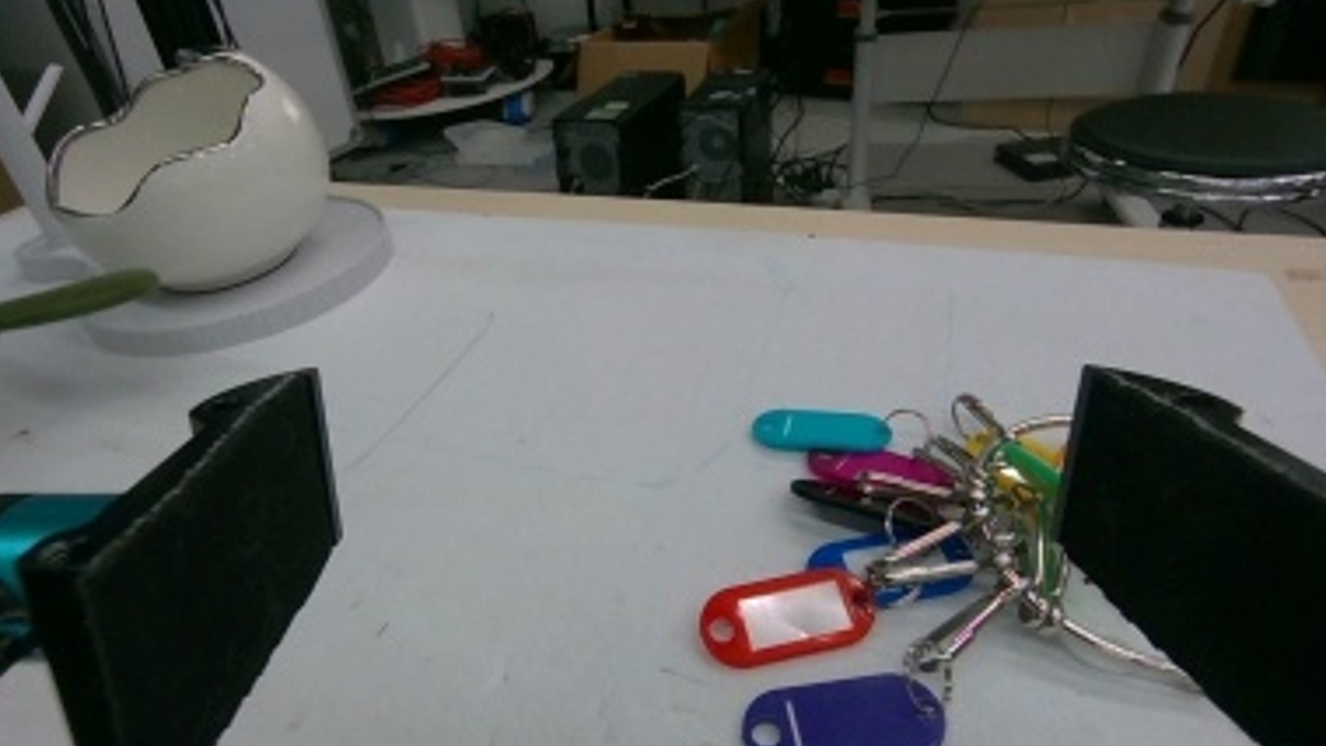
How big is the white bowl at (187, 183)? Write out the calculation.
Real size ≈ 12.3 cm
Edges: (91, 256), (304, 108)
Size in pixels = sqrt((304 - 91)^2 + (256 - 108)^2) = 259 px
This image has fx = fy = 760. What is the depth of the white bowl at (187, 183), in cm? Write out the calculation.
Distance = focal length * real size / size in pixels = 760 * 12.3 / 259 = 36.1 cm
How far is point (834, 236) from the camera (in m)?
0.398
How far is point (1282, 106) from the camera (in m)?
0.973
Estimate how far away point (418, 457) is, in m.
0.285
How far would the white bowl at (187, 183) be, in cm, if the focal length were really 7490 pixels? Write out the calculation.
Distance = focal length * real size / size in pixels = 7490 * 12.3 / 259 = 355.7 cm
